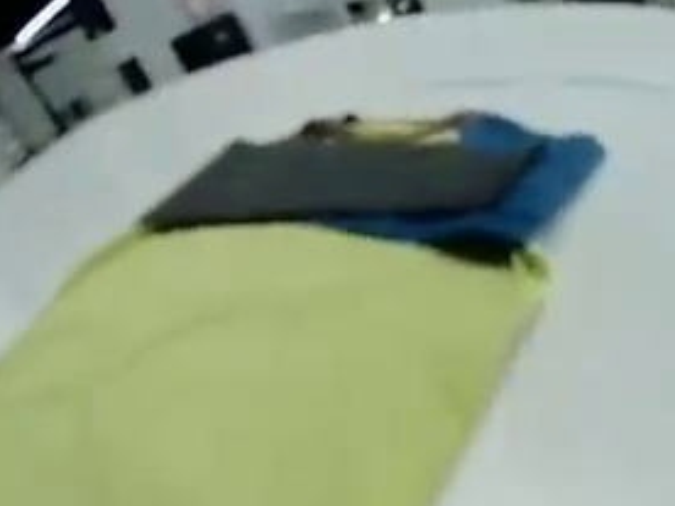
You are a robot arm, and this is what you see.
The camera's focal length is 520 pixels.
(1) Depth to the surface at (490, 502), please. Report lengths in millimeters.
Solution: approx. 145mm
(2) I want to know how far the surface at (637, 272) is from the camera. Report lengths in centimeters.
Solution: approx. 21.6cm
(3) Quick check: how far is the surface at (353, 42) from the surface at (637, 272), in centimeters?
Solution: approx. 85.2cm
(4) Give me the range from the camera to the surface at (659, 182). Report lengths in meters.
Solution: approx. 0.276m
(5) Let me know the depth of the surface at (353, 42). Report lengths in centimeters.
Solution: approx. 95.3cm
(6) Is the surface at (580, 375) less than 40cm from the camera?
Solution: yes
